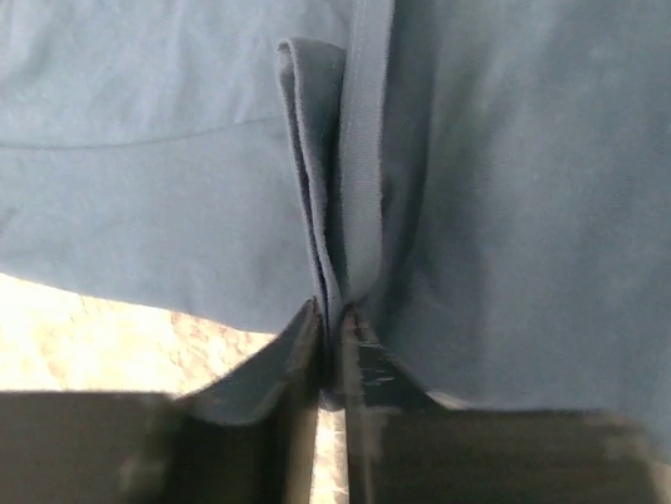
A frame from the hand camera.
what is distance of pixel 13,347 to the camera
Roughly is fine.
The distance between the lens and pixel 13,347 is 31 centimetres.

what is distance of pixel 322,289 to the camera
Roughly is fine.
The distance between the lens and pixel 322,289 is 15 centimetres.

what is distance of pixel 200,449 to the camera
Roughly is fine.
The distance between the lens and pixel 200,449 is 4 centimetres.

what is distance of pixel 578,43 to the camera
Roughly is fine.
The distance between the lens and pixel 578,43 is 15 centimetres.

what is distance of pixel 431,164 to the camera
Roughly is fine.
The distance between the lens and pixel 431,164 is 18 centimetres.

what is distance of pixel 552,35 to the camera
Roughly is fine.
The distance between the lens and pixel 552,35 is 16 centimetres.

